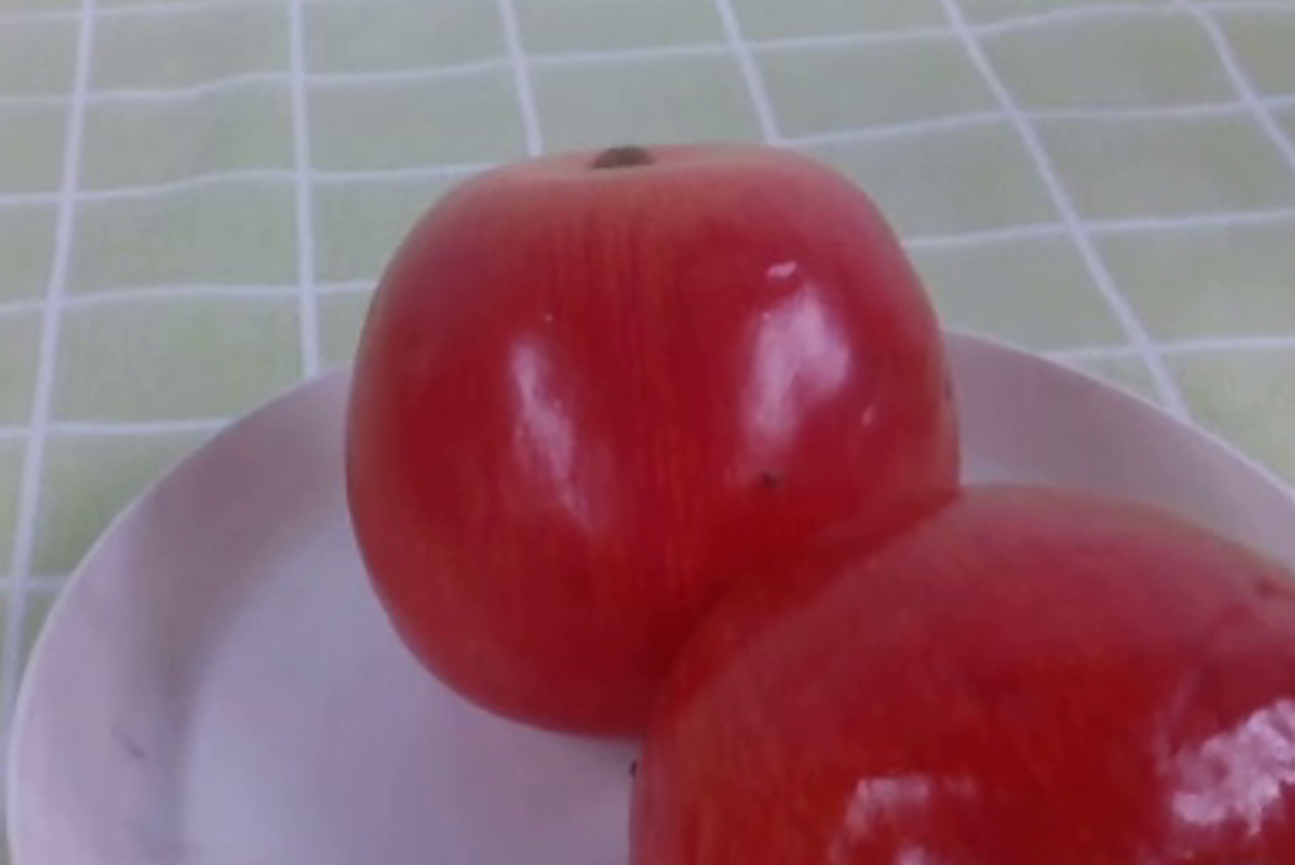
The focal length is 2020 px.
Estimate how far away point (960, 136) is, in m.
0.409
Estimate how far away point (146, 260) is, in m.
0.394
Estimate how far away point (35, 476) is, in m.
0.346
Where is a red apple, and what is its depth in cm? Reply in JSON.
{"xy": [654, 365], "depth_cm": 23.0}
